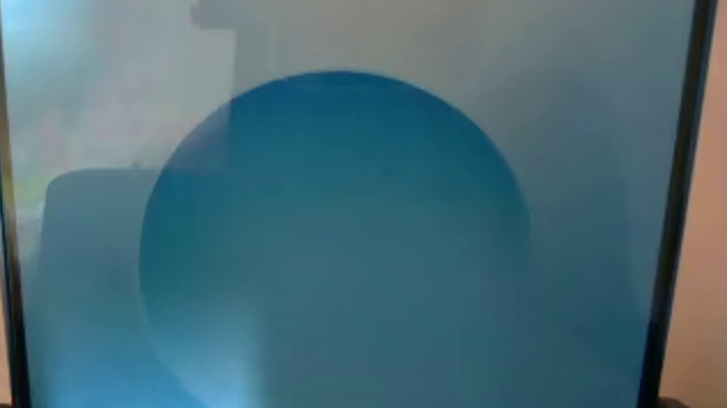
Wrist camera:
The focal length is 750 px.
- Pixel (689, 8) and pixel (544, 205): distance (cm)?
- 2.4 cm.
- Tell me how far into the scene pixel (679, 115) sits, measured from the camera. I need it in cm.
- 7.7 cm.
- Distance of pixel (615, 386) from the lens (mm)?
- 85 mm.
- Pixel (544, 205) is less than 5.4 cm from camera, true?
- No.
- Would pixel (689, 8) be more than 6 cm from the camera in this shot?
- Yes.
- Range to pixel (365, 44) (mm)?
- 73 mm.
